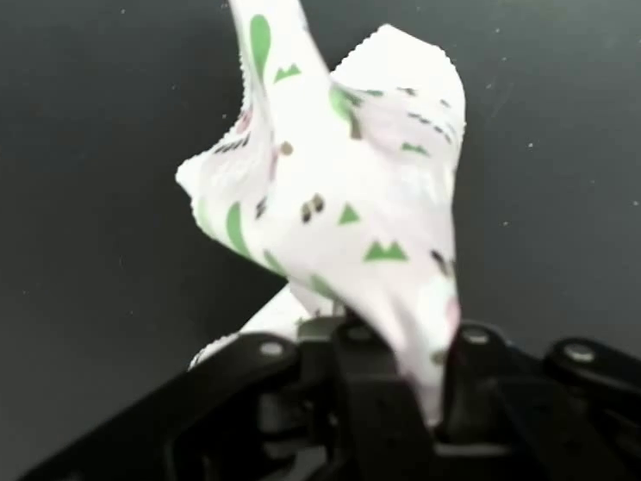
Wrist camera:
Input: Tell me how far into the scene point 225,275 sits, measured from the camera. Measure in centimeters.
Output: 25.9 cm
Input: Estimate the camera's range to point 446,30. Measure in centimeters.
Output: 23.8 cm
Input: Point 214,28 and point 168,83: distance? Measure in centimeters.
Output: 2.6 cm
Input: Estimate how far from the lens point 6,379 is. Measure in centimeters.
Output: 26.6 cm
Input: How far is point 446,30 located from point 106,17? Measure in centimeters.
Output: 12.6 cm
Input: How far does point 86,321 lie from the point of view of this shot? Measure in centimeters.
Output: 26.1 cm
Input: Range to point 214,28? Measure in centimeters.
Output: 23.1 cm
Input: how far apart point 225,275 and point 86,321
Measure in centimeters.
Output: 6.3 cm
